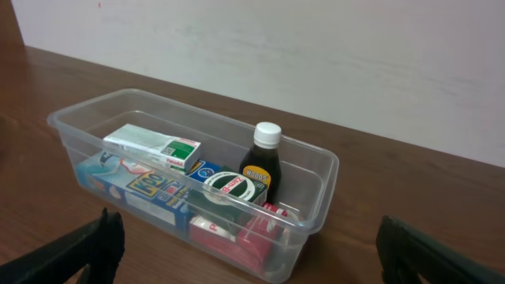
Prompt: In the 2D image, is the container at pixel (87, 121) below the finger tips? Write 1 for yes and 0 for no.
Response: 0.

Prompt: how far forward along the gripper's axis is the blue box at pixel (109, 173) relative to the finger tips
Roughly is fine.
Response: Still 19 centimetres.

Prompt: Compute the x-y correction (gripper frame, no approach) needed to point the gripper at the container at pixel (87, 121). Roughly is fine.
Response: Go 22 centimetres left and 4 centimetres down.

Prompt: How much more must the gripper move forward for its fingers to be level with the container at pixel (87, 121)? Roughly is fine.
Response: Around 24 centimetres forward.

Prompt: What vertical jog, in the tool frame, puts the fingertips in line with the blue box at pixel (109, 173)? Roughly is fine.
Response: The gripper should go 10 centimetres down.

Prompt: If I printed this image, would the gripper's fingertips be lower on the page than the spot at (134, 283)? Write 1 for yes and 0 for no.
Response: 0.

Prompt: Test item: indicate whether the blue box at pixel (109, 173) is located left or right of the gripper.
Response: Pretty sure it's left.

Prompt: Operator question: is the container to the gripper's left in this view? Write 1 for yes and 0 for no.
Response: 1

